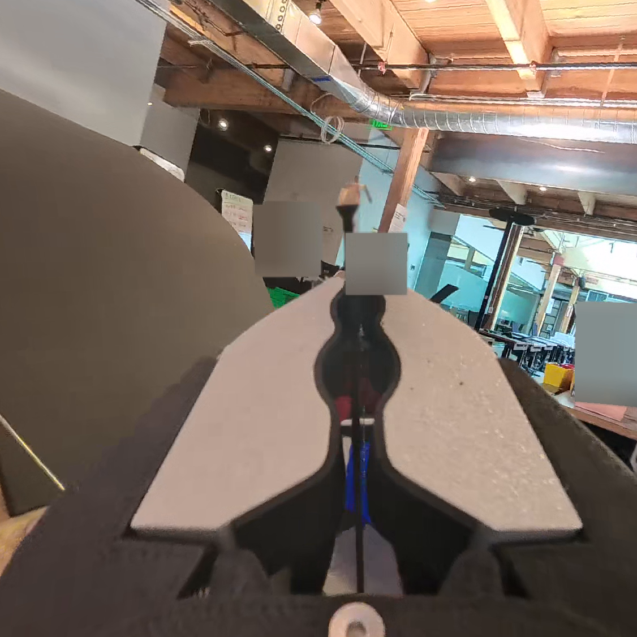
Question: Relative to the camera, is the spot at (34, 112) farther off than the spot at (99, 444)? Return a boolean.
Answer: true

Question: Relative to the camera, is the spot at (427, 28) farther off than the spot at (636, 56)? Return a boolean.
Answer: true

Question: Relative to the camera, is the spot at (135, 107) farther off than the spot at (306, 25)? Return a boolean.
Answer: true

